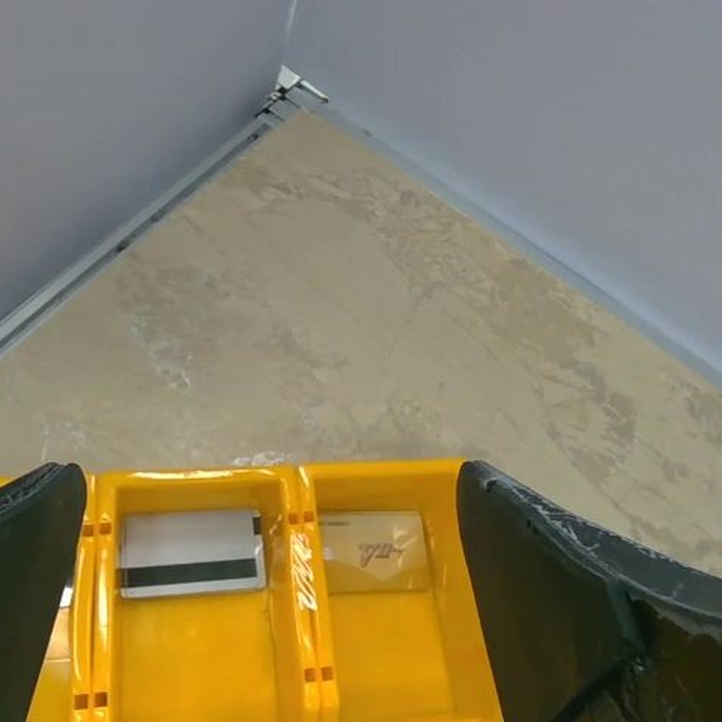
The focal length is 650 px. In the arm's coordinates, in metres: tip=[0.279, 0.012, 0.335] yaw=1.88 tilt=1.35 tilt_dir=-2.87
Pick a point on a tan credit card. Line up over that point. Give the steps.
Tan credit card: pixel (373, 540)
Going straight down, the gripper lands at: (190, 642)
Error right in the image ≈ 0.126 m
Error up in the image ≈ 0.072 m
Image right, in the arm's axes = (cos(yaw), sin(yaw)) = (cos(1.88), sin(1.88)) = (-0.304, 0.953)
Image up, in the arm's axes = (-sin(yaw), cos(yaw)) = (-0.953, -0.304)
Move = error right * image right + error up * image up = 0.126 * (-0.304, 0.953) + 0.072 * (-0.953, -0.304) = (-0.107, 0.098) m
New position = tip + move = (0.279, 0.012) + (-0.107, 0.098) = (0.172, 0.110) m
Distance to move = sqrt((-0.107)^2 + 0.098^2) = 0.145 m
Already lined up (within 0.02 m)? 0.145 >= 0.02, so no
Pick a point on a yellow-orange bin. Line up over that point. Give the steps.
Yellow-orange bin: pixel (280, 653)
Going straight down, the gripper lands at: (190, 642)
Error right in the image ≈ 0.056 m
Error up in the image ≈ -0.008 m
Image right, in the arm's axes = (cos(yaw), sin(yaw)) = (cos(1.88), sin(1.88)) = (-0.304, 0.953)
Image up, in the arm's axes = (-sin(yaw), cos(yaw)) = (-0.953, -0.304)
Move = error right * image right + error up * image up = 0.056 * (-0.304, 0.953) + (-0.008) * (-0.953, -0.304) = (-0.009, 0.056) m
New position = tip + move = (0.279, 0.012) + (-0.009, 0.056) = (0.270, 0.068) m
Distance to move = sqrt((-0.009)^2 + 0.056^2) = 0.057 m
Already lined up (within 0.02 m)? 0.057 >= 0.02, so no
